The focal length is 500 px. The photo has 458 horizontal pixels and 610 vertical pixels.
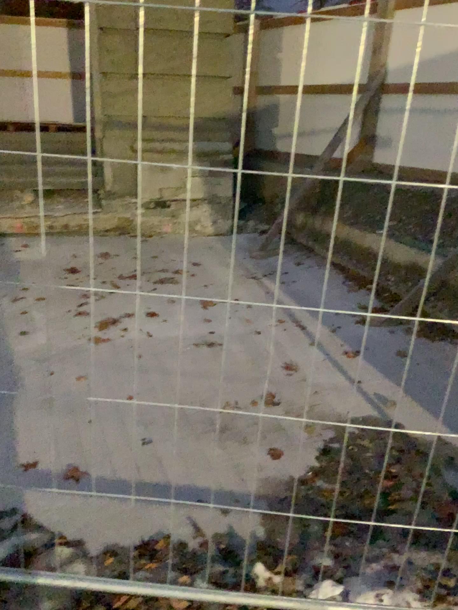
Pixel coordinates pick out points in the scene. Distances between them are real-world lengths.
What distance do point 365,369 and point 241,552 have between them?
1704 mm

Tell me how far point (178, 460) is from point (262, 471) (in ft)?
1.28

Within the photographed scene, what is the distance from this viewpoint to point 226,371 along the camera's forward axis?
3117mm

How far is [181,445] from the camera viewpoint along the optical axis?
244 cm

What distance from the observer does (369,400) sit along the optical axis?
115 inches

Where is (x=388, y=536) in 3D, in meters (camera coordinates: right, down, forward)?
(0.62, 0.91, 1.94)

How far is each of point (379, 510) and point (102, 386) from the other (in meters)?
1.58

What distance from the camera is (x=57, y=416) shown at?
2592 mm

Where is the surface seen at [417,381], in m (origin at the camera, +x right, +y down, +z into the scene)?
(1.19, 0.52, 3.18)

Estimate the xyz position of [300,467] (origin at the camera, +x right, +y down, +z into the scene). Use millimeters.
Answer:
(338, 788, 2352)

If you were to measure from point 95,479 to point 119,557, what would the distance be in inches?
17.3

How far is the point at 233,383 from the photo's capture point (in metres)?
3.02

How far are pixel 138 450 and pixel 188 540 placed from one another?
574 mm

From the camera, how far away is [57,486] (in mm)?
2125

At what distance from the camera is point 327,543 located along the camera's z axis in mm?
1900

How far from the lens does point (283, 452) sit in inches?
96.2

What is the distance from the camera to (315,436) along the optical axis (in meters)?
2.60
